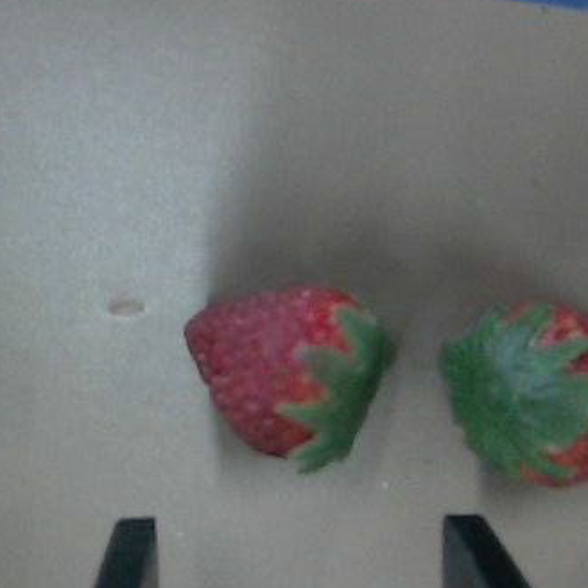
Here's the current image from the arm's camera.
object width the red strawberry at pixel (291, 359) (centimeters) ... 3
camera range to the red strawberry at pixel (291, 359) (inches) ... 5
